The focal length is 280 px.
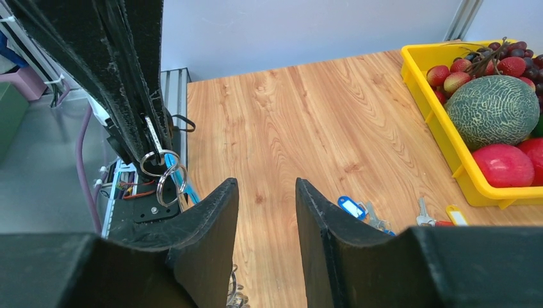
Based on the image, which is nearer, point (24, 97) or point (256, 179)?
point (256, 179)

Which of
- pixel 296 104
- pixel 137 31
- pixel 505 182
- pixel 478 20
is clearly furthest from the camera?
pixel 478 20

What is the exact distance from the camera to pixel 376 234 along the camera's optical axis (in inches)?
2.87

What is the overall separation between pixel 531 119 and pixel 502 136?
0.142ft

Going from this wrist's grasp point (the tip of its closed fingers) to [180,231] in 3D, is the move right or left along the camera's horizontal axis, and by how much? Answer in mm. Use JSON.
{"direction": "left", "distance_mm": 19}

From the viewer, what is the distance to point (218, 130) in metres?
0.550

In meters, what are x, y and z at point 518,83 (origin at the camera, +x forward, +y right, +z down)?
(0.402, 0.369, -0.102)

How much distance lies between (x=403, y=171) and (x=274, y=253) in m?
0.258

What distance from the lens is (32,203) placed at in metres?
0.461

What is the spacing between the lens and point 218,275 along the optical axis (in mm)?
93

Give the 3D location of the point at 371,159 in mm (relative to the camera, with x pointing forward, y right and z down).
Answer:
(483, 181, 12)

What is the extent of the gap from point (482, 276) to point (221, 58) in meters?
0.710

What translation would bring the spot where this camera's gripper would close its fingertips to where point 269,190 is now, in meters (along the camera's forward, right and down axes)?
(0.306, 0.007, 0.045)

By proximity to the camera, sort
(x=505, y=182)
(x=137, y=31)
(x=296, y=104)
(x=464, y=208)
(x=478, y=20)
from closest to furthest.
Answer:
(x=137, y=31), (x=505, y=182), (x=464, y=208), (x=296, y=104), (x=478, y=20)

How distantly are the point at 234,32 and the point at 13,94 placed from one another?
1.620ft

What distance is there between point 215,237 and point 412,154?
48.2cm

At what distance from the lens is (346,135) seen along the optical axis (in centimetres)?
52.0

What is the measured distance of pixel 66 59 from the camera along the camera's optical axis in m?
0.120

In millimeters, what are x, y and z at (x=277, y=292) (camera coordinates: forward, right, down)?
(358, 12, 183)

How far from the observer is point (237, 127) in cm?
55.2

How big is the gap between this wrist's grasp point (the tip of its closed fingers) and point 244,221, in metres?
0.290

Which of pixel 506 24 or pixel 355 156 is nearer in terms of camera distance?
pixel 355 156

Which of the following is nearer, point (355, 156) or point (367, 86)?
point (355, 156)

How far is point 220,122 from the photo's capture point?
56.3 cm

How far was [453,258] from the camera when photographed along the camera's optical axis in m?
0.031

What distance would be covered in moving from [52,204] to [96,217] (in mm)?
108

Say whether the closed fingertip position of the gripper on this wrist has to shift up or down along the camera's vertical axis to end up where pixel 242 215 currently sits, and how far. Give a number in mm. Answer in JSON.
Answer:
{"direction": "down", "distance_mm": 80}
